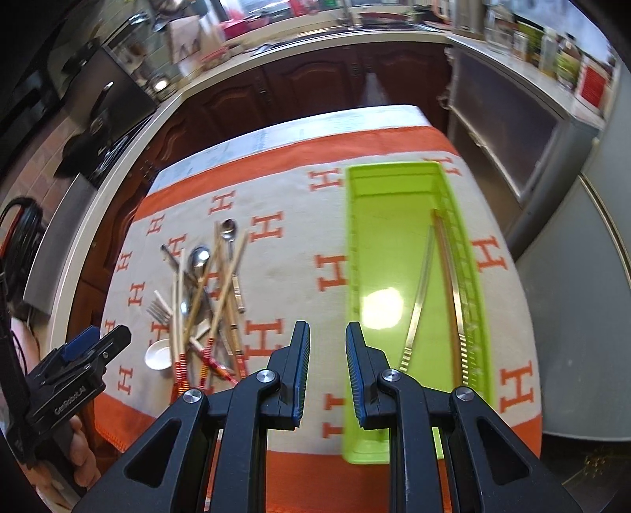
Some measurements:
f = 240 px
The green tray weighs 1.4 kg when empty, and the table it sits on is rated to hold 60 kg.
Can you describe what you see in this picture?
Two black gripper fingers reach over a kitchen table with an orange-and-white cloth, where a jumble of utensils lies beside a green tray holding a few long, thin items.
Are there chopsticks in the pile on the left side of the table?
Yes, several chopsticks are mixed in with the pile.
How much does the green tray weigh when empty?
The green tray weighs 1.4 kg when empty.
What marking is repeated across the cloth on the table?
Orange letter H shapes
Checking: how far is the point near 160,310 from my camera right now, in millimeters? Number only.
294
From the camera's point of view, is point 161,329 or point 480,376 farther away?
point 161,329
Tell which is farther away: point 201,314 or point 510,183.
point 510,183
